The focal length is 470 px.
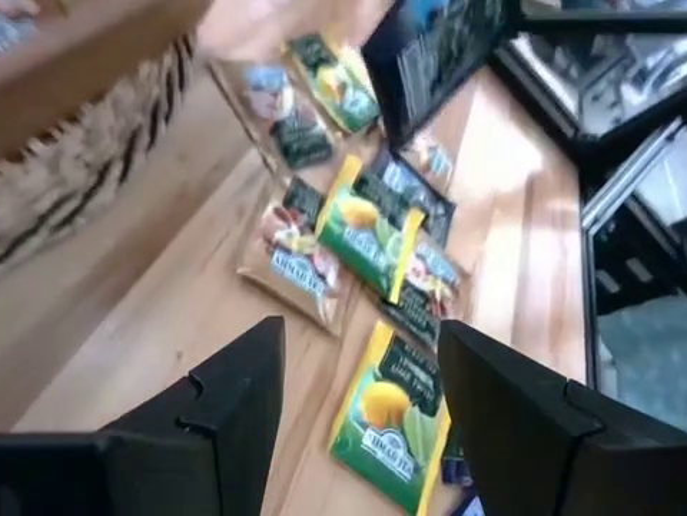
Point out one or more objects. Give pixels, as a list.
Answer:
- dark sachet [441,50]

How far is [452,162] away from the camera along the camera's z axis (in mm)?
388

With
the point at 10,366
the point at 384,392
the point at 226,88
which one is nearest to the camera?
the point at 10,366

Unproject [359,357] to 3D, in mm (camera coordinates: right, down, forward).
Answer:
(8, 51, 239)

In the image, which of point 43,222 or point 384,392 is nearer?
point 43,222

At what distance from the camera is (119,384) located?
16.4cm

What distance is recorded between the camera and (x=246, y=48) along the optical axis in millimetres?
284

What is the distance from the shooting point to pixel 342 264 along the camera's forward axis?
25.5 cm

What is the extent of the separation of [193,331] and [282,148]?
12.3 centimetres

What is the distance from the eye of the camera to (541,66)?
58.0 cm

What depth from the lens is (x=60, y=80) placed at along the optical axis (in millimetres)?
160

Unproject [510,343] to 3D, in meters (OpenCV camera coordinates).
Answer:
(0.117, 0.060, 0.329)

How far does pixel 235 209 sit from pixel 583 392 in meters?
0.186

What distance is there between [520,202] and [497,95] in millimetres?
153

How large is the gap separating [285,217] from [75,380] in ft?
0.408

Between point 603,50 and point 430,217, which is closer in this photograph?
point 430,217

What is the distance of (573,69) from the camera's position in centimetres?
57.8

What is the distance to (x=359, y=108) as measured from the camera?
0.329 metres
